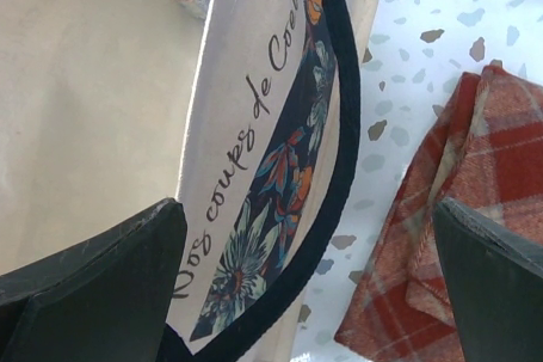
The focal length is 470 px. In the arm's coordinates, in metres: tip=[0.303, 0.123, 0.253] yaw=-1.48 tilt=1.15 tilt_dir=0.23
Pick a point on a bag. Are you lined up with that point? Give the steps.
Bag: at (80, 103)
Going straight down, the gripper lands at: (397, 247)
Gap right in the picture ≈ -0.202 m
Gap up in the picture ≈ 0.096 m
Picture right, in the arm's axes = (cos(yaw), sin(yaw)) = (cos(-1.48), sin(-1.48)) = (0.091, -0.996)
Picture up, in the arm's axes = (-sin(yaw), cos(yaw)) = (0.996, 0.091)
Move = gap right × picture right + gap up × picture up = -0.202 × (0.091, -0.996) + 0.096 × (0.996, 0.091) = (0.077, 0.210) m
New position = tip + move = (0.303, 0.123) + (0.077, 0.210) = (0.380, 0.333) m
Length of the move = √(0.077² + 0.210²) = 0.224 m
Lined up (within 0.02 m)? 0.224 ≥ 0.02, so no
